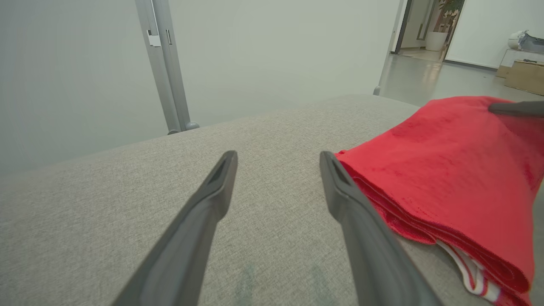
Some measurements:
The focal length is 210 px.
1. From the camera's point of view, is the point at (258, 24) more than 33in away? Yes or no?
No.
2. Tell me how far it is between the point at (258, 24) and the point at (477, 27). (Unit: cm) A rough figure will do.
~391cm
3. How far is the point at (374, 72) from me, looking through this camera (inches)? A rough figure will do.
Estimated at 41in.
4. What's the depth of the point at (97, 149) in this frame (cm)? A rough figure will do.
Approximately 53cm.
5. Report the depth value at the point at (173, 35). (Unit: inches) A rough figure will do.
Maybe 21in.
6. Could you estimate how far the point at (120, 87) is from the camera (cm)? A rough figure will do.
It's about 51cm away.
